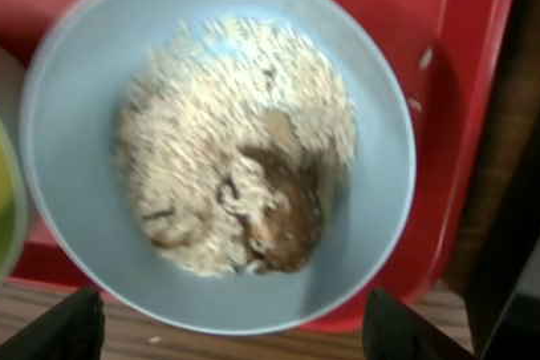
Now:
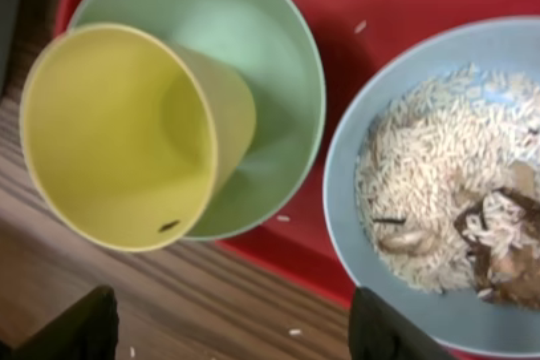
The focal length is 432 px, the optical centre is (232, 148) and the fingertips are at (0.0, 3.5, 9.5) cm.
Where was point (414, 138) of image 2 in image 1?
[155, 118]
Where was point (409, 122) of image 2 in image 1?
[146, 103]
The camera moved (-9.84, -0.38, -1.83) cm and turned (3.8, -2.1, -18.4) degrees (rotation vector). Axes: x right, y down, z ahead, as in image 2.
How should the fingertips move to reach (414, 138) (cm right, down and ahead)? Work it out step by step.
Match in image 1: (155, 118)
Lens distortion: small
Corrected for the turn = (155, 118) rotated by (-3.8, 2.1, 18.4) degrees = (180, 126)
Disparity in x = 180 - 414 = -234 px
Pixels from centre = 180 - 232 = -52 px
Depth = (focal length * move right - pixels from centre * move ahead) / disparity = (432 * (-9.84) - (-52) * (-1.83)) / (-234) = (-4250.88 - 95.16) / (-234) = -4346.04 / (-234) = 18.6 cm
Right of the camera = (x - centre x) * depth / focal length = (414 - 232) * 18.6 / 432 = 7.8 cm
Down from the camera = (y - centre y) * depth / focal length = (138 - 148) * 18.6 / 432 = -0.4 cm
Offset = (right, down, depth) - fingertips = (7.8, -0.4, 18.6) - (0.0, 3.5, 9.5) = (7.8, -3.9, 9.1) cm
Between the fingers? no
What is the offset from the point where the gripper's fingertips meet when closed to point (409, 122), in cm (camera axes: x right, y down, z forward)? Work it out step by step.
Match in image 1: (146, 103)
Lens distortion: small
Corrected for the turn = (146, 103) rotated by (-3.8, 2.1, 18.4) degrees = (176, 110)
Disparity in x = 176 - 409 = -233 px
Pixels from centre = 176 - 232 = -56 px
Depth = (focal length * move right - pixels from centre * move ahead) / disparity = (432 * (-9.84) - (-56) * (-1.83)) / (-233) = (-4250.88 - 102.48) / (-233) = -4353.36 / (-233) = 18.7 cm
Right of the camera = (x - centre x) * depth / focal length = (409 - 232) * 18.7 / 432 = 7.7 cm
Down from the camera = (y - centre y) * depth / focal length = (122 - 148) * 18.7 / 432 = -1.1 cm
Offset = (right, down, depth) - fingertips = (7.7, -1.1, 18.7) - (0.0, 3.5, 9.5) = (7.7, -4.6, 9.2) cm
Between the fingers? no
